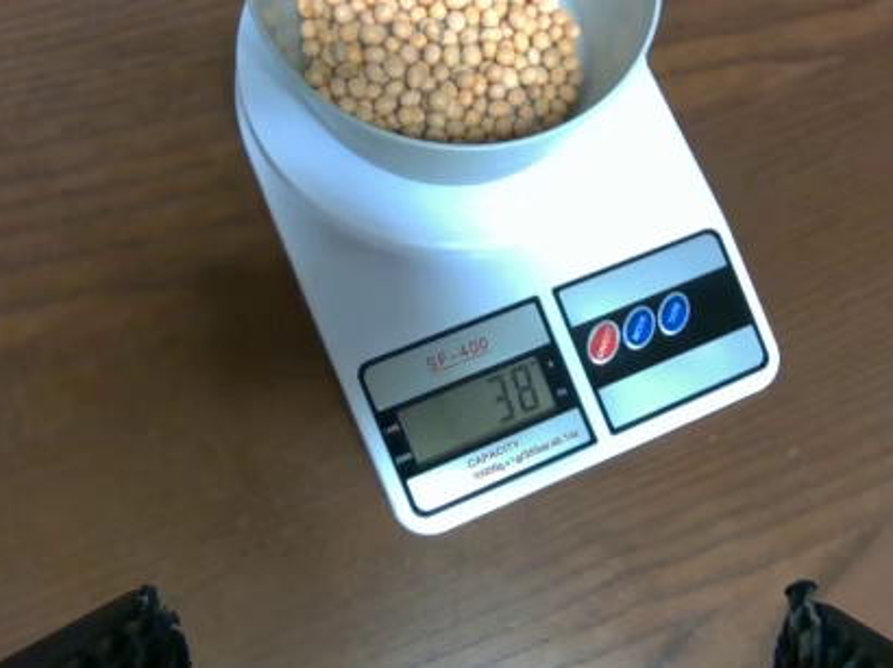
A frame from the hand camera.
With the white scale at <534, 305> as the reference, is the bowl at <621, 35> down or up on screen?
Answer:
Up.
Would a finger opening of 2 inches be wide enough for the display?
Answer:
Yes.
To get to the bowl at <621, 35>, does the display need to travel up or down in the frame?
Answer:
Up.
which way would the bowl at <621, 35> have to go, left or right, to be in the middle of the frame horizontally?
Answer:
Left.
